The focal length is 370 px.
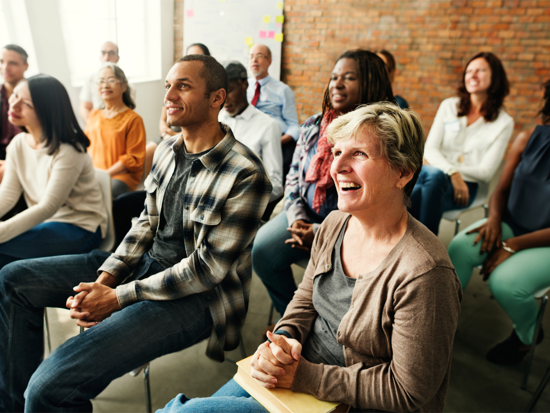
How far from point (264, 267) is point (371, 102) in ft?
3.16

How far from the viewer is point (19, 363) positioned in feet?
4.52

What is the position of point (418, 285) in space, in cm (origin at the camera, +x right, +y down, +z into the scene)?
(33, 18, 86)

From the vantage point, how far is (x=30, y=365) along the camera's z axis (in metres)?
1.40

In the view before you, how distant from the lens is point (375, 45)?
16.2 ft

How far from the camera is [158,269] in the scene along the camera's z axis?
1.46 m

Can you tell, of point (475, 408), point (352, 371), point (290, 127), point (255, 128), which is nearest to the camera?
point (352, 371)

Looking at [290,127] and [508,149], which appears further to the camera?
[508,149]

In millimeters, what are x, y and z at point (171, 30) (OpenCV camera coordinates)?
(-499, -844, 1772)

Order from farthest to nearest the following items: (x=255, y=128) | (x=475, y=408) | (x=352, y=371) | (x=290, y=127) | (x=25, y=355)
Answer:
(x=290, y=127), (x=255, y=128), (x=475, y=408), (x=25, y=355), (x=352, y=371)

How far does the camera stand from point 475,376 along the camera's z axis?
1.88 metres

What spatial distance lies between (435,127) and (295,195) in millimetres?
1523

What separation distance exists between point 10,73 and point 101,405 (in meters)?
1.92

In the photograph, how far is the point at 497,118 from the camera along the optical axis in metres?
2.70

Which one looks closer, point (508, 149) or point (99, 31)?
point (99, 31)

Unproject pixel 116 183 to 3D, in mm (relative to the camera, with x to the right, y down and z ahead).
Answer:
(-874, -128, 2015)

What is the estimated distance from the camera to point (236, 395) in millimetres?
1041

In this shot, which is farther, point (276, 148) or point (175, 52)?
point (276, 148)

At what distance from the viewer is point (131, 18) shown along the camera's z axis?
5.74 ft

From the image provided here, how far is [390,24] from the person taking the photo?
15.9 ft

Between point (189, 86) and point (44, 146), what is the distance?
0.94 metres

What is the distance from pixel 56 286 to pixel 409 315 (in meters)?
1.27

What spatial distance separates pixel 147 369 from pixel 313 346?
2.23ft
